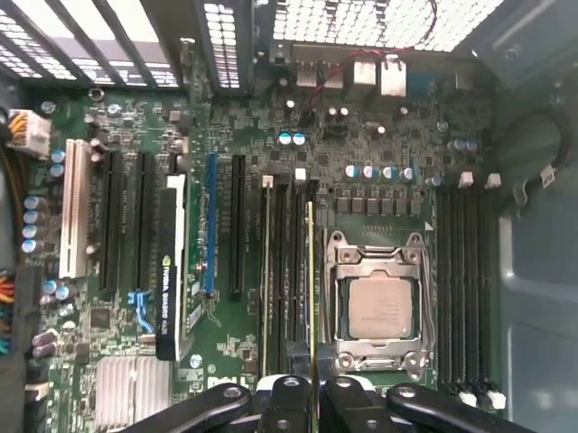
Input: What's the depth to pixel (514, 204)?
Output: approx. 24.7 centimeters
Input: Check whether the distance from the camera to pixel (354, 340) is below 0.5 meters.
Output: yes
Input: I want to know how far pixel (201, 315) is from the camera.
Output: approx. 21.6 centimeters
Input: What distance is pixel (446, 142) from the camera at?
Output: approx. 25.8 centimeters
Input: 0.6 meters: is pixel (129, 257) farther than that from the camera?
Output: no
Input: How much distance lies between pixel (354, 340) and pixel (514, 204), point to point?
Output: approx. 14.6 centimeters
